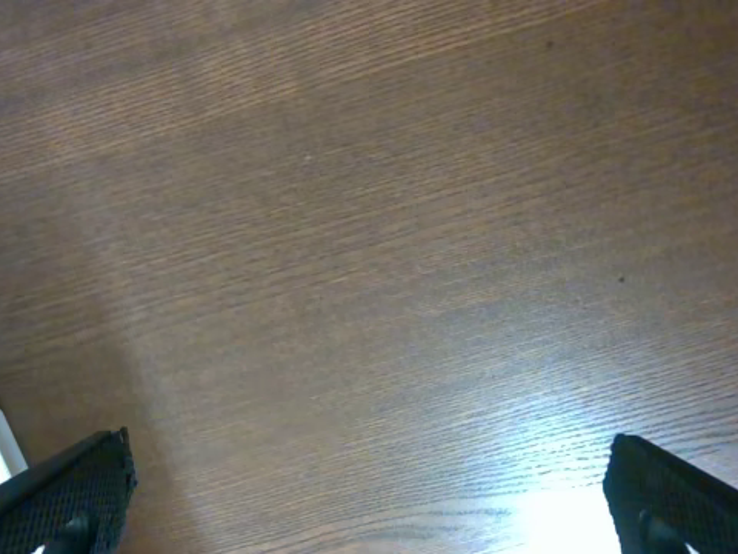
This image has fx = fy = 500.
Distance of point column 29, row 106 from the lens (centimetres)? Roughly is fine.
That's 27 centimetres.
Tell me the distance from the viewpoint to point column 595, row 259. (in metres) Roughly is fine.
0.29 metres, roughly.
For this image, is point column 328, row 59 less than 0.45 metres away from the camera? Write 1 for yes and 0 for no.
1
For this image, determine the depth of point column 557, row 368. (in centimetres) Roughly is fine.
About 30 centimetres from the camera.
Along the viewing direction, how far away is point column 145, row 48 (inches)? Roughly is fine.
Around 11 inches.
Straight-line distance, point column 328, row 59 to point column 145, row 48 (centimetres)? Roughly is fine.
It comes to 10 centimetres.
